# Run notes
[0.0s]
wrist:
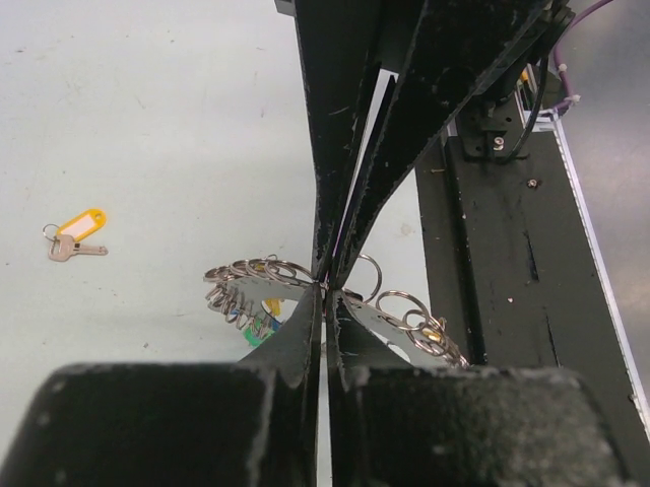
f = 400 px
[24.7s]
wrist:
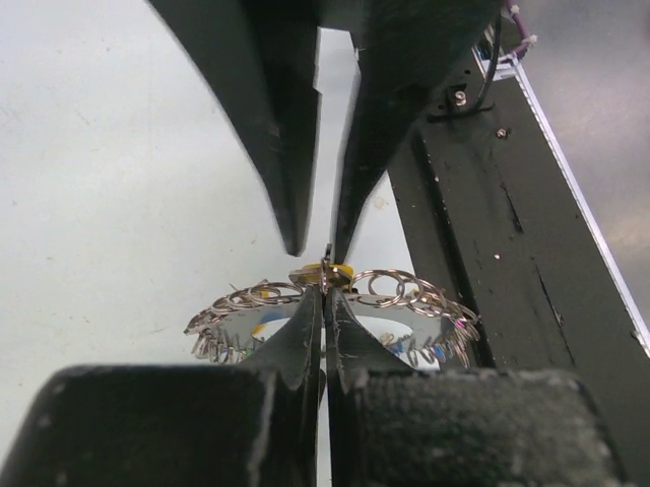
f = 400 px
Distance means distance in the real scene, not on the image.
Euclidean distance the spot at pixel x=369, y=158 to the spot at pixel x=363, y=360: 5.3 cm
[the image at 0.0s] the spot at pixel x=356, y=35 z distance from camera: 8.7 cm
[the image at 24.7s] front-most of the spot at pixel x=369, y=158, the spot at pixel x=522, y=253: the spot at pixel x=369, y=158
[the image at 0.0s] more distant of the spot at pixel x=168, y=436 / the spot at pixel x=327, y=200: the spot at pixel x=327, y=200
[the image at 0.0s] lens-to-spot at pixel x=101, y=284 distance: 36.5 cm
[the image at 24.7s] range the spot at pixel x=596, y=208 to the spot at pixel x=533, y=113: 11.5 cm
